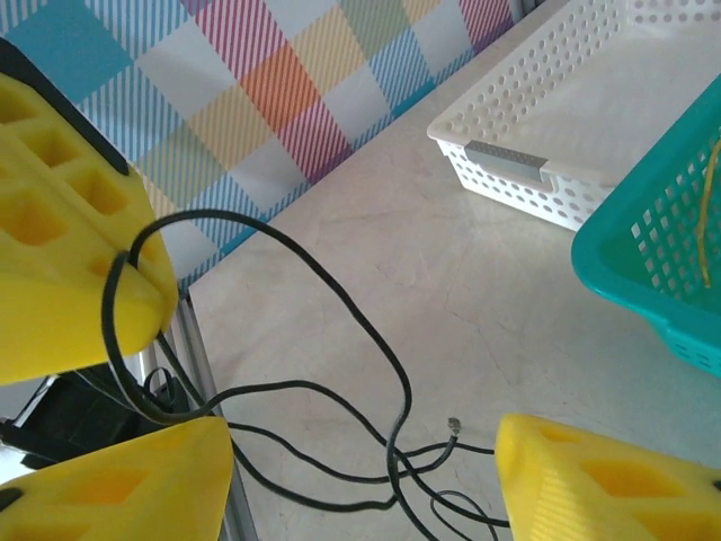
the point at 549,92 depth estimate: 18.8 inches
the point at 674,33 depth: 17.9 inches
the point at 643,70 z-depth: 17.6 inches
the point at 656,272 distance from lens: 10.1 inches
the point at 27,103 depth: 3.6 inches
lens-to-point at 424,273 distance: 16.7 inches
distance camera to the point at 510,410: 11.9 inches
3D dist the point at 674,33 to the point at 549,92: 5.2 inches
